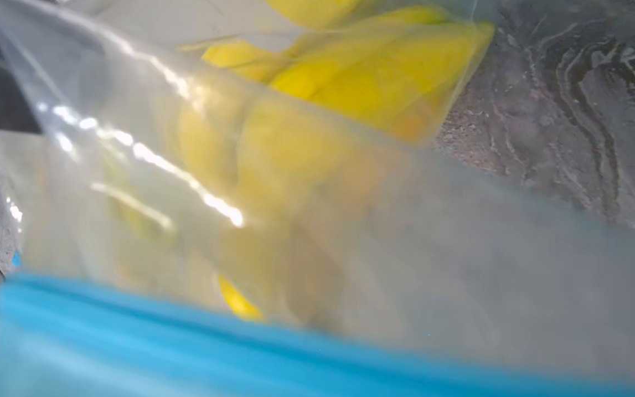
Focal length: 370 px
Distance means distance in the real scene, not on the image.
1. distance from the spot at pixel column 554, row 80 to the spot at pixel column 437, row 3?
Close to 8.0 cm.
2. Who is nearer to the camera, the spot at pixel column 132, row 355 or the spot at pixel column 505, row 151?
The spot at pixel column 132, row 355 is nearer.
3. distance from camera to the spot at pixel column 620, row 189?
Looks like 24.3 cm.
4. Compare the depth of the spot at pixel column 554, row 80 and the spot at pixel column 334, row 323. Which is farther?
My answer is the spot at pixel column 554, row 80.
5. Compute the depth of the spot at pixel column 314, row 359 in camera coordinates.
Maybe 9.8 cm.
